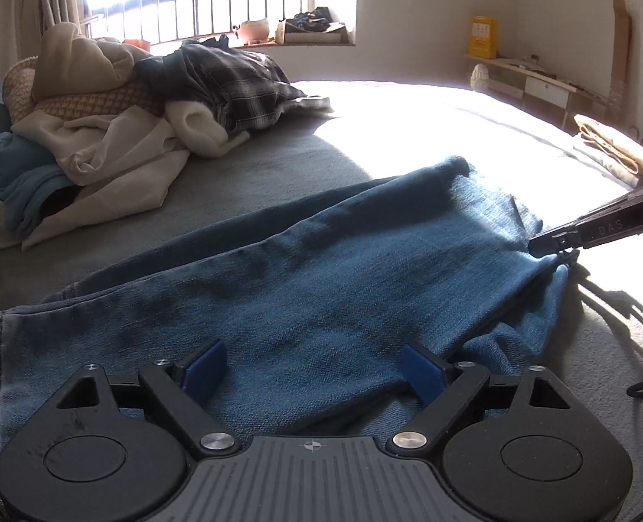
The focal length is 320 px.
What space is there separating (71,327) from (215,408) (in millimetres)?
107

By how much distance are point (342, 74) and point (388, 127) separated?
4.349 feet

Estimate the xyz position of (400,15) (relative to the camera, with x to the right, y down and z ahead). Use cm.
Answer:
(44.9, -137.9, 140.5)

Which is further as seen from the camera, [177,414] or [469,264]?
[469,264]

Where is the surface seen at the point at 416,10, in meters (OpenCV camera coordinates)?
(0.548, -1.432, 1.390)

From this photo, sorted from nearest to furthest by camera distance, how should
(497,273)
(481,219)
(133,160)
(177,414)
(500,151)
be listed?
(177,414) → (497,273) → (481,219) → (133,160) → (500,151)

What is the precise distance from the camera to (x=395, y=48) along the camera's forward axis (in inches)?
59.97

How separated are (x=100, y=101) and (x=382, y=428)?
505 millimetres

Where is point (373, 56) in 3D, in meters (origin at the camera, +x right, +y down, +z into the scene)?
(0.292, -1.141, 1.538)

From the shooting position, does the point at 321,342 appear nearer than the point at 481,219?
Yes

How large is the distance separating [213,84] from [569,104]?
5.270 ft

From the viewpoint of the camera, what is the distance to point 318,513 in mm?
41

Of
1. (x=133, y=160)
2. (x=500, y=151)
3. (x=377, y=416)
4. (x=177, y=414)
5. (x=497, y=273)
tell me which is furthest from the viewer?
(x=500, y=151)

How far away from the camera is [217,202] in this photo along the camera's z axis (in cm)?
29.9

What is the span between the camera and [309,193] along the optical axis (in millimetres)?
308

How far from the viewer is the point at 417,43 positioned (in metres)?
1.518

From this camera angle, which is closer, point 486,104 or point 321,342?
point 321,342

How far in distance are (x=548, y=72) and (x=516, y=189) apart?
6.139ft

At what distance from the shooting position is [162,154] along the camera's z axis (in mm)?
339

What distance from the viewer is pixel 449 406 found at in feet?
0.239

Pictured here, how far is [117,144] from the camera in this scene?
30.1 cm

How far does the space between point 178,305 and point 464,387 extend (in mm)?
155

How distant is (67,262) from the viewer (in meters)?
0.228
